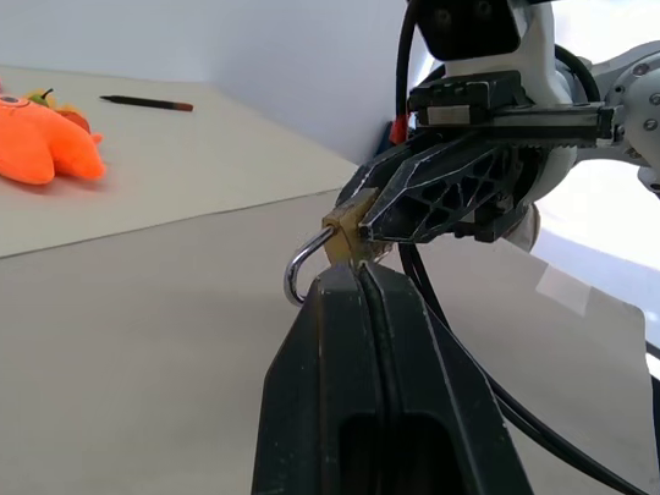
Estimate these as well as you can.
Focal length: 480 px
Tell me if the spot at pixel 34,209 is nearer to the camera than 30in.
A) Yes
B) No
A
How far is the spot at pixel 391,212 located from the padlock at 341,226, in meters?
0.019m
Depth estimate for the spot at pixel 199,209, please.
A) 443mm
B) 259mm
A
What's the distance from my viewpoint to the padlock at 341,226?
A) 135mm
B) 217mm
A
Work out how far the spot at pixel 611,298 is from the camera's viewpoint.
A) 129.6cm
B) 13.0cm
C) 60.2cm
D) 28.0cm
C
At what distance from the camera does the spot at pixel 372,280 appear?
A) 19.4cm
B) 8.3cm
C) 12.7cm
B
